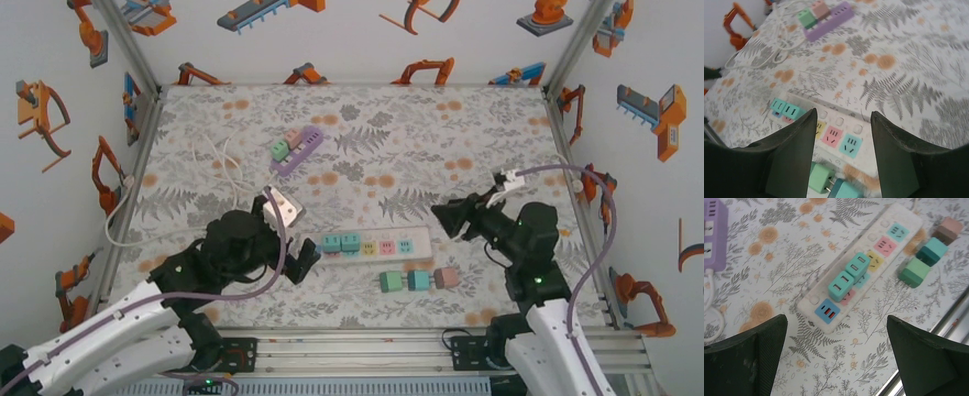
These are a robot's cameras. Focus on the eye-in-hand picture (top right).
How far apart are the fingertips and the loose green plug seen at (819, 178)?
Roughly 205 millimeters.
Say whether the green-block plug seen at (806, 18) is less than 290 millimeters from the pincer tips. Yes or no?
No.
What is the separation between the fingertips and the purple strip seen at (834, 20)?
Roughly 425 millimeters.
how much further does the gripper need to advance to be level with the pink plug seen at (820, 8)
Roughly 416 millimeters.
In a straight line, how far is the white power strip seen at (856, 128) from the fingertips?
Roughly 169 millimeters.
